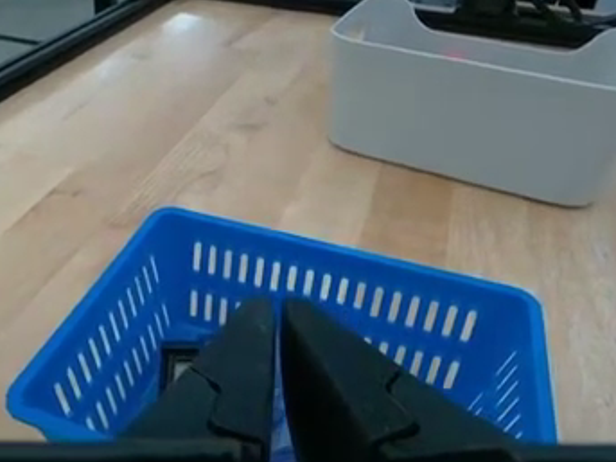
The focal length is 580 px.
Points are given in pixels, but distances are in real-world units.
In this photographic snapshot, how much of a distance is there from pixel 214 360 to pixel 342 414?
18 millimetres

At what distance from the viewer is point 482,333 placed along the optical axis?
24.2 cm

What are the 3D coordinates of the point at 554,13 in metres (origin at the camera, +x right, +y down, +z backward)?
(0.271, -0.244, -0.688)

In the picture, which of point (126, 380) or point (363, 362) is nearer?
point (363, 362)

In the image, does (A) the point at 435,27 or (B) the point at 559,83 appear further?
(A) the point at 435,27

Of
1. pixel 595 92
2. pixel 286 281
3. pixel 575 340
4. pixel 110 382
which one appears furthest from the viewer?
pixel 595 92

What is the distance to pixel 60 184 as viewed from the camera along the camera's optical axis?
363 millimetres

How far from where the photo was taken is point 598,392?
281mm

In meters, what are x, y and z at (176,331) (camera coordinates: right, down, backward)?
(-0.061, 0.047, -0.266)

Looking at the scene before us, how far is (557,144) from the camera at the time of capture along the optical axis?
378 millimetres

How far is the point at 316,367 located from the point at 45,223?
0.295 m

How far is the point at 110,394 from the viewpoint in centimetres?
22.0

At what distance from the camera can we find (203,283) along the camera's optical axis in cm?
26.1

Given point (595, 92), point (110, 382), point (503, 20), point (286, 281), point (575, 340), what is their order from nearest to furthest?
point (110, 382), point (286, 281), point (575, 340), point (595, 92), point (503, 20)

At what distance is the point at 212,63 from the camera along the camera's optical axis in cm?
55.2

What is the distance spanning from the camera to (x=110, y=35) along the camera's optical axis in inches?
23.40

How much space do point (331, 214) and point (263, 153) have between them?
0.084m

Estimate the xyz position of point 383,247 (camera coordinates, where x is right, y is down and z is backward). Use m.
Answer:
(0.042, 0.009, -0.349)

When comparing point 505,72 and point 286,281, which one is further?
point 505,72

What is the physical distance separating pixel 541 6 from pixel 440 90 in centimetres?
38.0

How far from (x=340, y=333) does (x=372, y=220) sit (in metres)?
0.283

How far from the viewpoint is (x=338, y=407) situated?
0.073m
